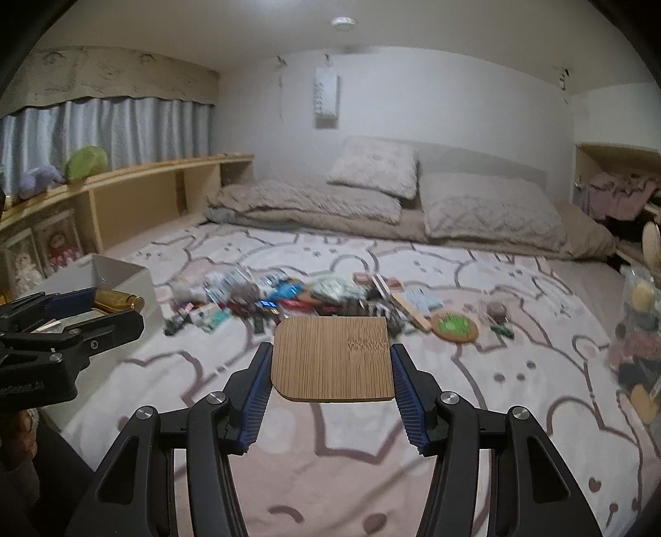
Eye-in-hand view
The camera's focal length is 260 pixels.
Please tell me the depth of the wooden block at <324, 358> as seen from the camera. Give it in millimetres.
110 mm
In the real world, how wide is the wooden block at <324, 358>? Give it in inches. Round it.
2 in
